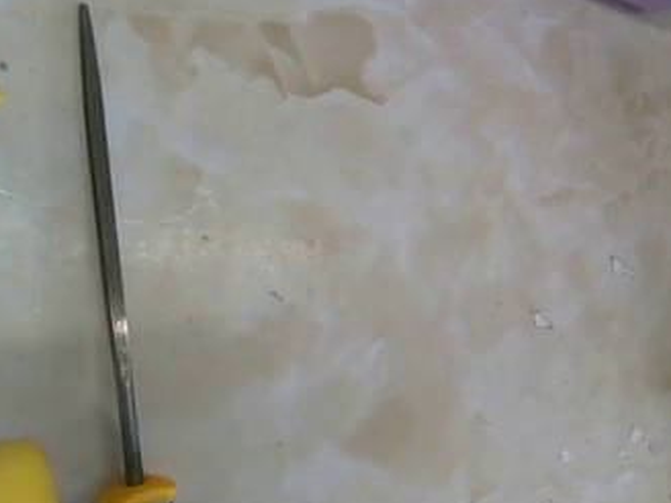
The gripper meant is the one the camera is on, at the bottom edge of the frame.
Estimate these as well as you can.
**Quick check: fingertips to the black-and-yellow screwdriver @ x=111, y=313, along the approach axis, how far (centimetres)?**
About 8.8 cm.

**hmm, the black-and-yellow screwdriver @ x=111, y=313... left of my hand or right?**
Left.

